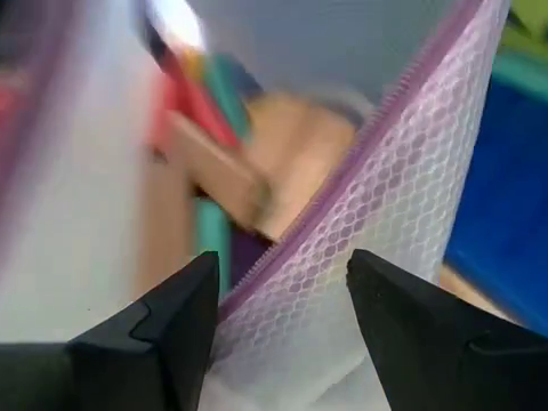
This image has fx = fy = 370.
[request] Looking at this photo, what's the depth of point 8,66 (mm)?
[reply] about 317 mm
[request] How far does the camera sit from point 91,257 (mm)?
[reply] about 247 mm
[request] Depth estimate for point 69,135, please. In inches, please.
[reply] about 11 in
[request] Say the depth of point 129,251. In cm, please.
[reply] about 25 cm
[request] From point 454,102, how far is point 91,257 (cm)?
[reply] about 23 cm
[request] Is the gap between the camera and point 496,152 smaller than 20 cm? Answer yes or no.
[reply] no
